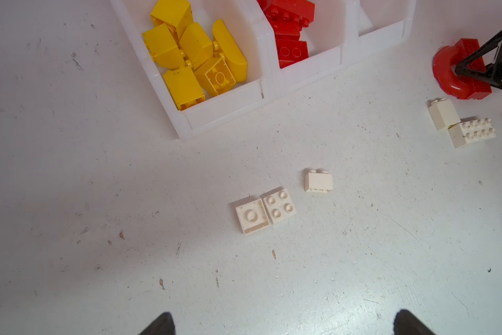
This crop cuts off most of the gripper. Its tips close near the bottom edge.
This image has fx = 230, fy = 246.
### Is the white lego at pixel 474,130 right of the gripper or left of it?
right

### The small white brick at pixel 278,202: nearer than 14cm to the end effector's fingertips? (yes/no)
no

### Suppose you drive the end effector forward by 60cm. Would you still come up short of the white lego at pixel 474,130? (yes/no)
no

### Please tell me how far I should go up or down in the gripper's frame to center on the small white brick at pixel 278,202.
down 4.6cm

